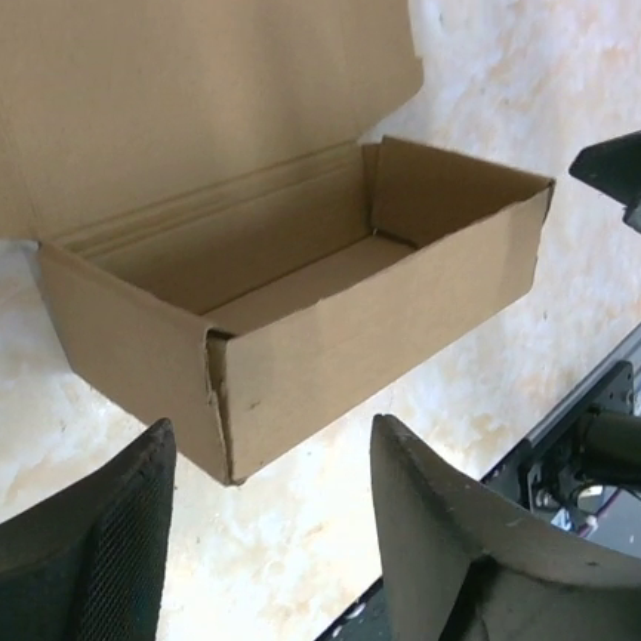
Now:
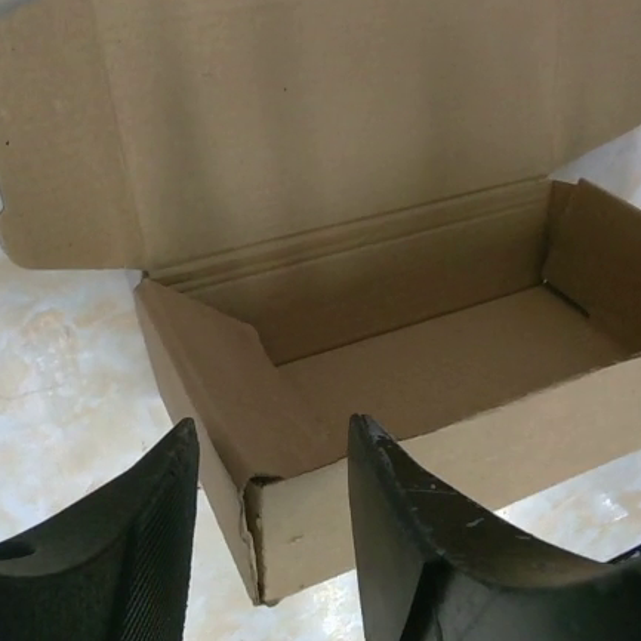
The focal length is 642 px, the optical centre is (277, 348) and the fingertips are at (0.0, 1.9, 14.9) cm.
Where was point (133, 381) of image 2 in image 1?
[44, 358]
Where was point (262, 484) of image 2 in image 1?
[225, 339]
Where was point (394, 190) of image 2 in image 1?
[242, 157]
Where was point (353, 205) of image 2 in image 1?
[209, 172]
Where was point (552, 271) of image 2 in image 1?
[379, 219]
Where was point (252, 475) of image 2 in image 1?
[209, 330]
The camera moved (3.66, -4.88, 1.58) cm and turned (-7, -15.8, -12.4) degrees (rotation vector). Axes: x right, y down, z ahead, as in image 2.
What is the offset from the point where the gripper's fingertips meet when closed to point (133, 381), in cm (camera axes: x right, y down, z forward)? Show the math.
In image 1: (44, 358)
Lens distortion: small
Corrected for the turn = (44, 358) rotated by (7, 15.8, 12.4) degrees = (239, 252)
Disparity in y = 252 - 381 = -129 px
Pixels from centre = 252 - 348 = -96 px
Depth = (focal length * move down - pixels from centre * move ahead) / disparity = (642 * (-4.88) - (-96) * 1.58) / (-129) = (-3132.96 - (-151.68)) / (-129) = -2981.28 / (-129) = 23.1 cm
Right of the camera = (x - centre x) * depth / focal length = (133 - 277) * 23.1 / 642 = -5.2 cm
Down from the camera = (y - centre y) * depth / focal length = (381 - 348) * 23.1 / 642 = 1.2 cm
Offset = (right, down, depth) - fingertips = (-5.2, 1.2, 23.1) - (0.0, 1.9, 14.9) = (-5.2, -0.7, 8.2) cm
Between the fingers? no
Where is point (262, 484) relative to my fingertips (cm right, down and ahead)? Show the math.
In image 1: (225, 339)
Lens distortion: small
Corrected for the turn = (225, 339) rotated by (7, 15.8, 12.4) degrees = (415, 268)
Disparity in y = 268 - 484 = -216 px
Pixels from centre = 268 - 348 = -80 px
Depth = (focal length * move down - pixels from centre * move ahead) / disparity = (642 * (-4.88) - (-80) * 1.58) / (-216) = (-3132.96 - (-126.4)) / (-216) = -3006.56 / (-216) = 13.9 cm
Right of the camera = (x - centre x) * depth / focal length = (262 - 277) * 13.9 / 642 = -0.3 cm
Down from the camera = (y - centre y) * depth / focal length = (484 - 348) * 13.9 / 642 = 2.9 cm
Offset = (right, down, depth) - fingertips = (-0.3, 2.9, 13.9) - (0.0, 1.9, 14.9) = (-0.3, 1.0, -1.0) cm
Between the fingers? yes
